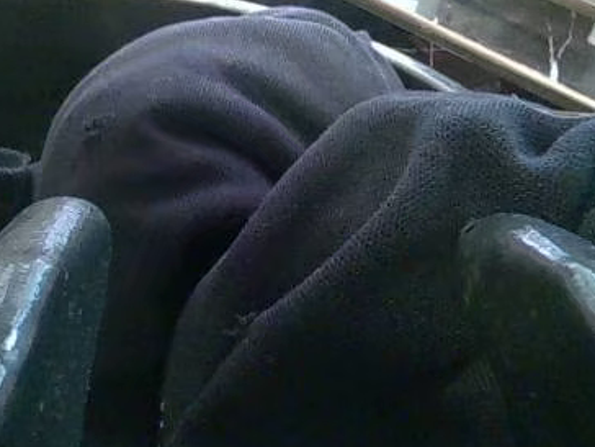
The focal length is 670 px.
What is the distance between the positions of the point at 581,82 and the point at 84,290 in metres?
0.38

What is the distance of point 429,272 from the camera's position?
11.4cm

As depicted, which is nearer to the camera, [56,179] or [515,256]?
[515,256]

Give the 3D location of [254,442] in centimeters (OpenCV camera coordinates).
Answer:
(-0.8, 4.0, 12.7)

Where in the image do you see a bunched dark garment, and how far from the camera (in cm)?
(355, 266), 11.9 cm

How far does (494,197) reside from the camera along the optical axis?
0.366ft

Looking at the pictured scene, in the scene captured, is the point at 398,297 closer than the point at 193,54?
Yes

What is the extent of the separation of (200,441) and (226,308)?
1.01 inches

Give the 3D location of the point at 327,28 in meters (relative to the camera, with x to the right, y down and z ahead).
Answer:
(0.009, -0.057, 0.194)

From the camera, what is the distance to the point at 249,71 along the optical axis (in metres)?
0.17

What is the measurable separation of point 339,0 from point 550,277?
1.431 feet

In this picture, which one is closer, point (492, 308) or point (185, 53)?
point (492, 308)

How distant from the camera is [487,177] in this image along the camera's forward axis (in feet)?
0.37

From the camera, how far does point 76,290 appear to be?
8.0cm

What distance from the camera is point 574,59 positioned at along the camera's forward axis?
41.6cm

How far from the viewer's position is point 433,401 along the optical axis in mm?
114

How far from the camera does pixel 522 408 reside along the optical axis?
0.09m

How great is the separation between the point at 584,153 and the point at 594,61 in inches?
13.51
